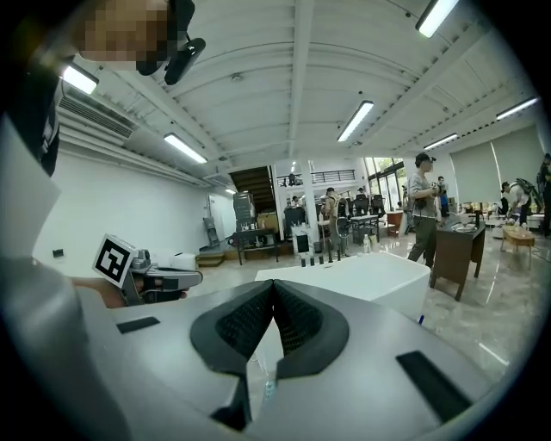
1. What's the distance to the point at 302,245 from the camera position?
3.02 m.
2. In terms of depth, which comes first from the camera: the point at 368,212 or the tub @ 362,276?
The tub @ 362,276.
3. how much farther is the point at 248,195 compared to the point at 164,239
1.30 m.
